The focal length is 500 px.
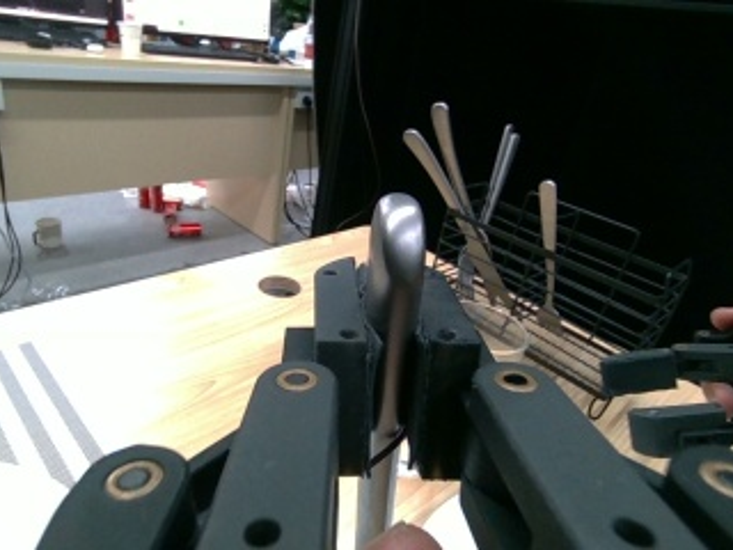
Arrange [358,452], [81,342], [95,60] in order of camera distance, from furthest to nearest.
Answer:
[95,60] > [81,342] > [358,452]

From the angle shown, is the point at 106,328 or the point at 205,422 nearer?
the point at 205,422

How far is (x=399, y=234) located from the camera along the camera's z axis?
82 mm

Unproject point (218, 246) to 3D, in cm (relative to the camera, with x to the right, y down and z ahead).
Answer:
(-63.8, -12.4, 210.8)

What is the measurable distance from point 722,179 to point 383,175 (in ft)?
3.083

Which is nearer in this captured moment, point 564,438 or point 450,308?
point 564,438

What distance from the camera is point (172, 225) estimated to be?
2170 mm

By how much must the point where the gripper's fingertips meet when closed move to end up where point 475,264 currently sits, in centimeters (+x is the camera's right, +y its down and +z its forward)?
(11.0, -1.8, 41.0)

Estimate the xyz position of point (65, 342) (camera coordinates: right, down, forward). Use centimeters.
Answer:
(-26.2, 5.9, 41.4)

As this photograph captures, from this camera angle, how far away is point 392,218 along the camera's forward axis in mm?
83

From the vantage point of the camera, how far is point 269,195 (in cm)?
215.7

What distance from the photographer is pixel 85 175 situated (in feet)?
4.928

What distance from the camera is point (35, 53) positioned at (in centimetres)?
128.6

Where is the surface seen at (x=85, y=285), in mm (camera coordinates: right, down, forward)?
(-969, 35, 1647)

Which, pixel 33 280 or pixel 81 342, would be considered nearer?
pixel 81 342

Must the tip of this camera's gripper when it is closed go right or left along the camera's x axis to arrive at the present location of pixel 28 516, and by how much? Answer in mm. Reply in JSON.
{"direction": "left", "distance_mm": 192}

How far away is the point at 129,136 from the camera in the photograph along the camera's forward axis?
155.1 centimetres

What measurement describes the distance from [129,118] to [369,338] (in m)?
1.703

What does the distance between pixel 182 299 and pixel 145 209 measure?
6.673 ft

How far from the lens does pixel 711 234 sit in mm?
1060

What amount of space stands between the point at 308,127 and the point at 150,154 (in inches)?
27.09

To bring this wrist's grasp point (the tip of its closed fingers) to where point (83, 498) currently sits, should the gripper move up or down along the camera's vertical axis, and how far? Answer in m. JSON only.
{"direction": "down", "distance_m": 0.017}

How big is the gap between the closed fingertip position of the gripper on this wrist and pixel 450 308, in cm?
2.5

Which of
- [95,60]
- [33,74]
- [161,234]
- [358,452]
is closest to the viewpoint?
[358,452]

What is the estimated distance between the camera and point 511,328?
41.3cm

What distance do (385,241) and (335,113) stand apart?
1615mm

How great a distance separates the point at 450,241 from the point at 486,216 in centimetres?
5.0
